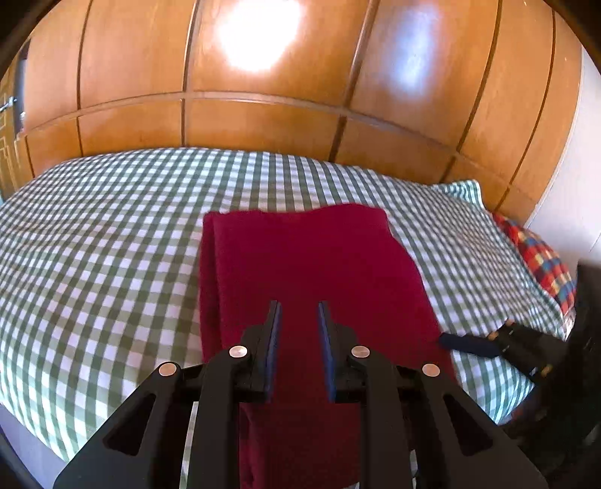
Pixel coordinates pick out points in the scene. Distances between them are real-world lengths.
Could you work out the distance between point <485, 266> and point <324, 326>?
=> about 0.501 metres
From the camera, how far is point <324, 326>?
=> about 0.100 metres
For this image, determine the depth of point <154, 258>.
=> about 0.245 metres
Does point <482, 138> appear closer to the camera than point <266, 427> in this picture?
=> no
